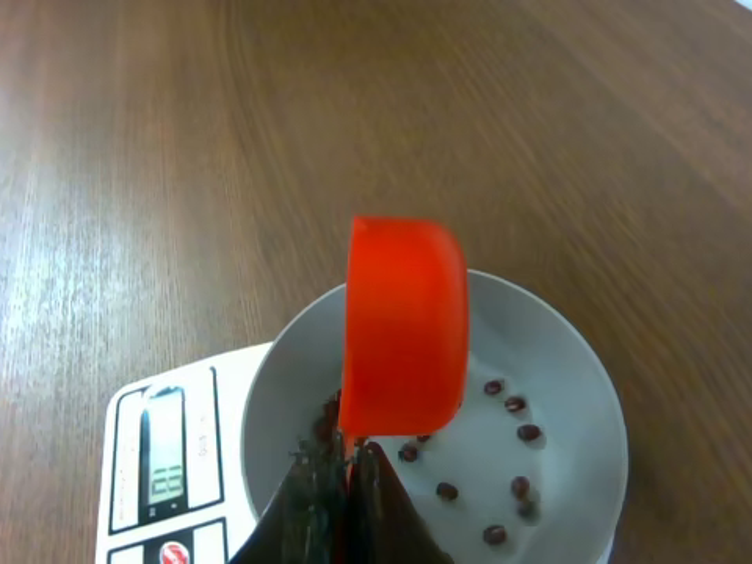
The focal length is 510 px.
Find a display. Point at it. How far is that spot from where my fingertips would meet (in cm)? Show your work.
Where the fingertips would meet: at (348, 467), depth ≈ 9.5 cm
Display: at (163, 404), depth ≈ 25.2 cm
Ahead = object depth - fingertip depth = 25.2 - 9.5 = 15.7 cm
Right of the fingertips ≈ -9.2 cm
Down from the fingertips ≈ 2.7 cm
Distance = √(ahead² + right² + down²) = √(15.7² + (-9.2)² + 2.7²) = 18.4 cm
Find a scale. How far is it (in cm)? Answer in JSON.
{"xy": [177, 519], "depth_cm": 21.9}
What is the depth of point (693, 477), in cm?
21.9
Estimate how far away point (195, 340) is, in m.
0.295
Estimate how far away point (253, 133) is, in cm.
40.1
